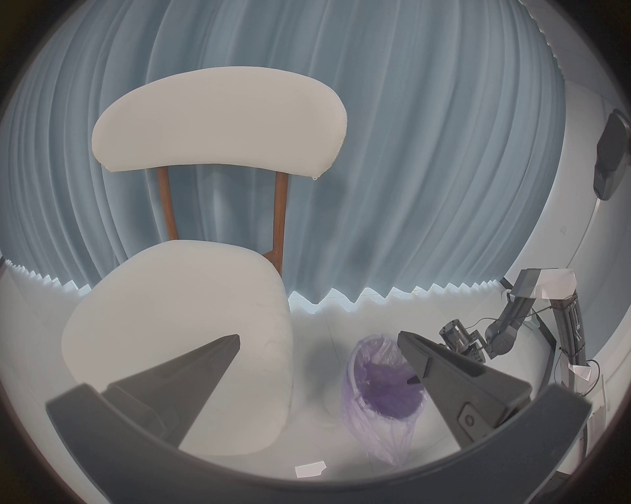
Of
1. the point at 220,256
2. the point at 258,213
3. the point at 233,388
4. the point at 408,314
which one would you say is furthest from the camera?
the point at 408,314

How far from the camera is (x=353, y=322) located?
2.489ft

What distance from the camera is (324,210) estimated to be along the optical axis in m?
0.543

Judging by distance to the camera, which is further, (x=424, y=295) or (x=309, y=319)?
(x=424, y=295)

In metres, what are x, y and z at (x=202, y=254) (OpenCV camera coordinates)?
(-0.238, 0.004, 0.320)

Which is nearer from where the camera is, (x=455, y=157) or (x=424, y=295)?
(x=455, y=157)

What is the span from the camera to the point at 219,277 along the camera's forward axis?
0.281m

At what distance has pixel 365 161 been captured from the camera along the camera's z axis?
495mm

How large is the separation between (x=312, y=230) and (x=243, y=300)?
0.395 meters

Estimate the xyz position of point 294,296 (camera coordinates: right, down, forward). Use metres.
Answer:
(-0.100, 0.212, 0.805)

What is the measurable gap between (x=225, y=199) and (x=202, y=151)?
0.599 ft

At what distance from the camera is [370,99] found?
0.321 meters

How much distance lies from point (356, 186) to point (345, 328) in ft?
1.950

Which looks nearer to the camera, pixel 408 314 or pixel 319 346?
pixel 319 346

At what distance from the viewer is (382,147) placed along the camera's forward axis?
0.482 metres

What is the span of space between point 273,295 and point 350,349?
0.539m

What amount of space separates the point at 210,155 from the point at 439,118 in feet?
2.318

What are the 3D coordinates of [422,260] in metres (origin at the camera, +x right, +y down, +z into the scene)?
(0.567, 0.044, 0.815)

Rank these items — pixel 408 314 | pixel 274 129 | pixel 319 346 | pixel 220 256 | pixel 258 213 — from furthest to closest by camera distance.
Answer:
pixel 408 314 → pixel 319 346 → pixel 258 213 → pixel 220 256 → pixel 274 129

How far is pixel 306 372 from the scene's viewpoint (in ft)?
1.762

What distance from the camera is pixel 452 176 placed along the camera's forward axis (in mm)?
520

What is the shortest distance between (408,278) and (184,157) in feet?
3.482

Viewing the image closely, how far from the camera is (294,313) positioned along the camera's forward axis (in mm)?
744
